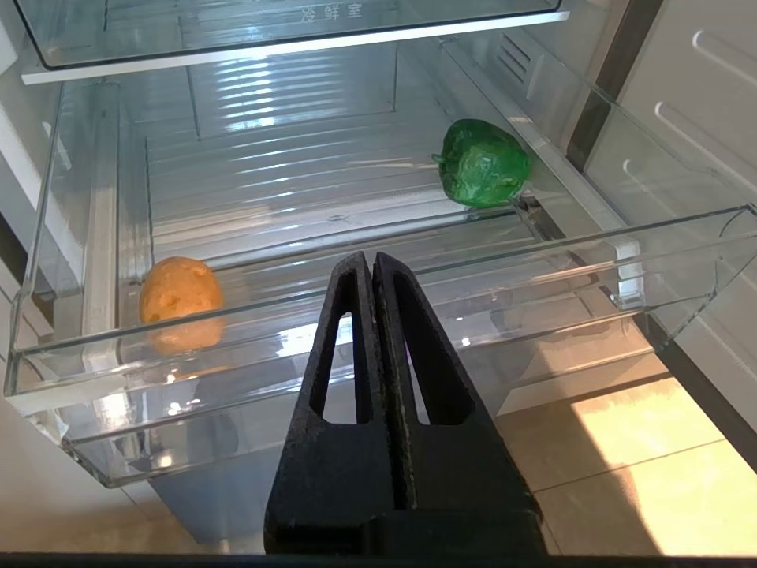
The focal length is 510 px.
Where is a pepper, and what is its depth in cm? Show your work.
Position in the image: (481, 160)
Opposite edges: (443, 145), (520, 190)
Size in the image = √((520 − 443)² + (190 − 145)²) = 89 px
Real size ≈ 8.6 cm
Depth = focal length × real size / size in the image = 510 × 8.6 / 89 = 49.3 cm
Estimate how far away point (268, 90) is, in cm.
58.7
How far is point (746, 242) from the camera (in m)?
0.34
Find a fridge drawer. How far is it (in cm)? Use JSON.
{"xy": [229, 178], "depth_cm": 54.1}
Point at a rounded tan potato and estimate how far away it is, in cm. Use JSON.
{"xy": [180, 293], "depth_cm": 36.2}
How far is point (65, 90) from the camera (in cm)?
42.5
